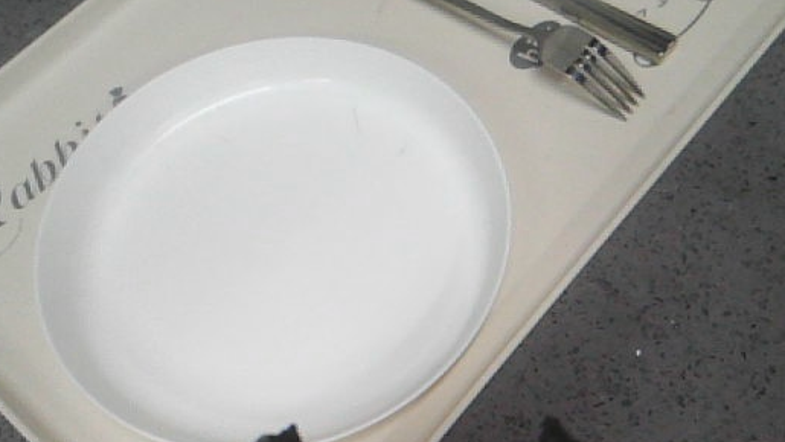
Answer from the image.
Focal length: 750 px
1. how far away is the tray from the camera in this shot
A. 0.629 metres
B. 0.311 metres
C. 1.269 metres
B.
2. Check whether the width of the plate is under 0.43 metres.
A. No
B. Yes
B.
